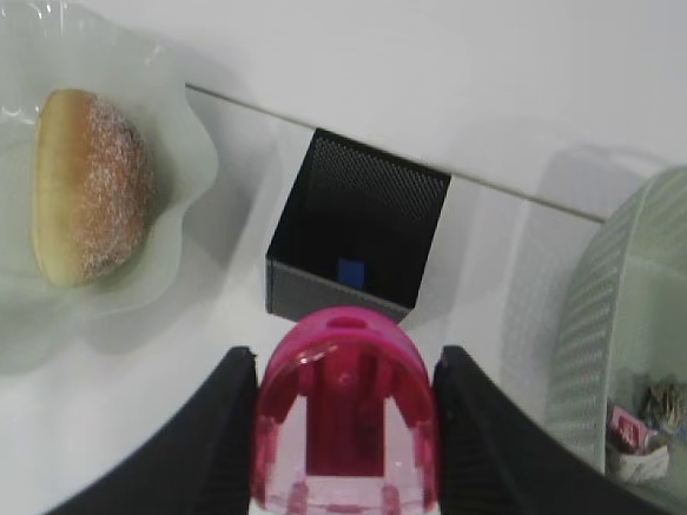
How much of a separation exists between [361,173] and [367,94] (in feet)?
0.45

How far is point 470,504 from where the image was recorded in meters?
0.09

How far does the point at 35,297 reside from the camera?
1.123ft

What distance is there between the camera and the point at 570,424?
304 mm

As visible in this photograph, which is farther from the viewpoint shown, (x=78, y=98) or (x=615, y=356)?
(x=615, y=356)

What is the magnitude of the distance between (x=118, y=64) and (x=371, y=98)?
0.560 ft

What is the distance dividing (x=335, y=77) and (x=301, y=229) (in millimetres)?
132

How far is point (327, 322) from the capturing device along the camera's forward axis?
0.11m

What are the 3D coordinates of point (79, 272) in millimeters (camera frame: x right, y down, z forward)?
(-142, 8, 316)

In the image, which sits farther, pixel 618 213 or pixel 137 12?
pixel 137 12

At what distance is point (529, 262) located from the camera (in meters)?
0.39

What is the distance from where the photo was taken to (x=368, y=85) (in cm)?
42.0

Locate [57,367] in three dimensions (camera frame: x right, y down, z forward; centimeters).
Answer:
(-16.3, 6.2, 33.6)

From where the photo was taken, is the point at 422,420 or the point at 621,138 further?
the point at 621,138

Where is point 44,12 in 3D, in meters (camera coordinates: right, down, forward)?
(-0.182, -0.150, 0.352)

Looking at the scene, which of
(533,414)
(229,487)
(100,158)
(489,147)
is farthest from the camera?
(489,147)

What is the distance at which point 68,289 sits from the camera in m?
0.33

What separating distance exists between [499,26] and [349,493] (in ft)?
1.40

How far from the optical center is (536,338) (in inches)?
14.74

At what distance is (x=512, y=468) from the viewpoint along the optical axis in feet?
0.25

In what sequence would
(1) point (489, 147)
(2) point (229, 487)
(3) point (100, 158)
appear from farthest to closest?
1. (1) point (489, 147)
2. (3) point (100, 158)
3. (2) point (229, 487)

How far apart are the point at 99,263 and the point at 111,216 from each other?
0.03m
